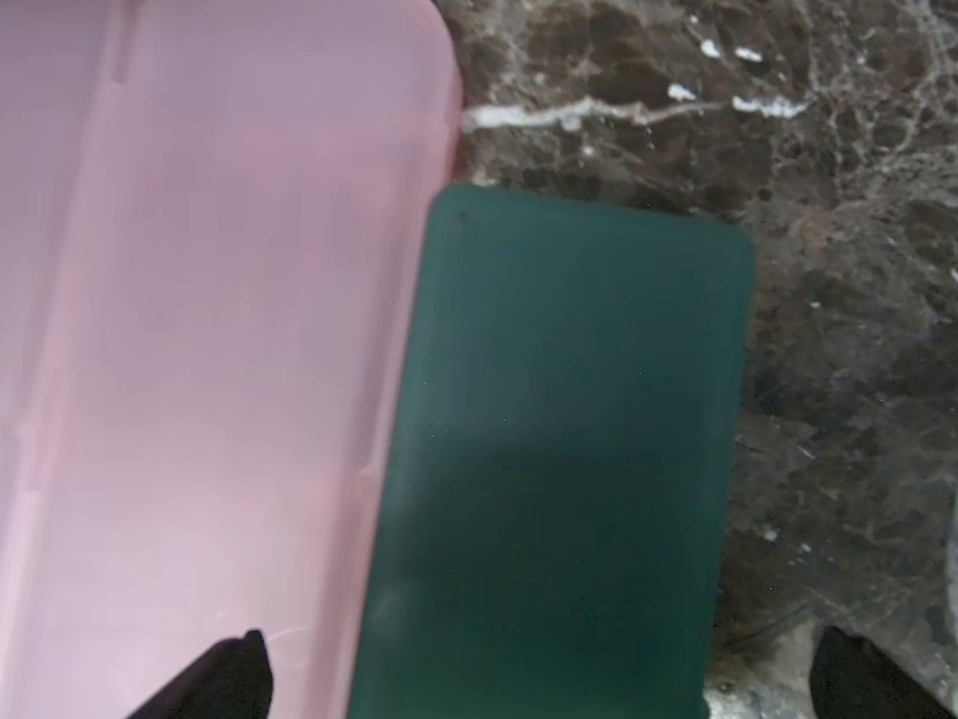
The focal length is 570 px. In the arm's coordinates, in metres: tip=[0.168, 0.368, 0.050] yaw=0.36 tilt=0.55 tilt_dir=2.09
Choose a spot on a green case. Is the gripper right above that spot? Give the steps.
Green case: pixel (528, 711)
Spot straight below the gripper: (543, 624)
Gap right in the picture ≈ -0.003 m
Gap up in the picture ≈ -0.015 m
Picture right, in the arm's axes = (cos(yaw), sin(yaw)) = (cos(0.36), sin(0.36)) = (0.936, 0.352)
Picture up, in the arm's axes = (-sin(yaw), cos(yaw)) = (-0.352, 0.936)
Move = gap right · picture right + gap up · picture up = -0.003 · (0.936, 0.352) + (-0.015) · (-0.352, 0.936) = (0.002, -0.015) m
Target = tip + move = (0.168, 0.368) + (0.002, -0.015) = (0.170, 0.353) m
Length of the move = √(0.002² + (-0.015)²) = 0.015 m
Lined up (within 0.02 m)? 0.015 < 0.02, so yes
